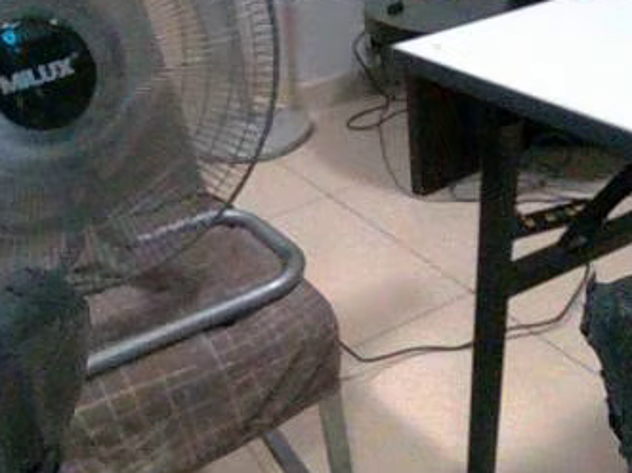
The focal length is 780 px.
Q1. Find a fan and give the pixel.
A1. (x=39, y=82)

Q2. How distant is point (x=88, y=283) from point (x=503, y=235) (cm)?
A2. 38.8 cm

